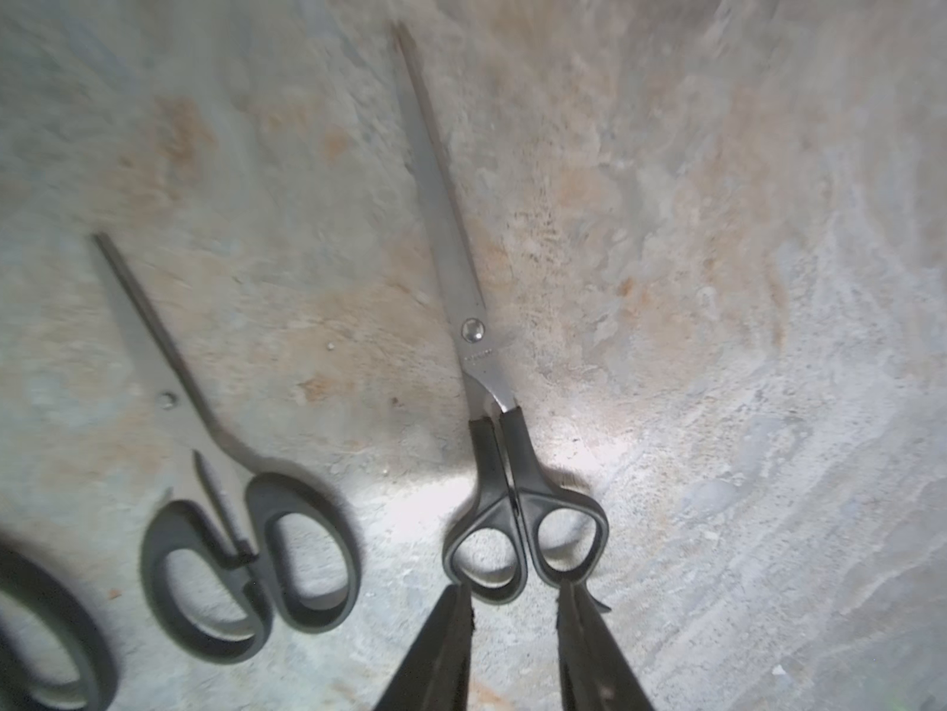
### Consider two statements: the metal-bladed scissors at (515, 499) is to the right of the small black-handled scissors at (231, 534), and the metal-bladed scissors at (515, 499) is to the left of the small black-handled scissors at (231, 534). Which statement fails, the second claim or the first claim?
the second claim

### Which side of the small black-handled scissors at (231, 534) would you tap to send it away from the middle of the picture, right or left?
right

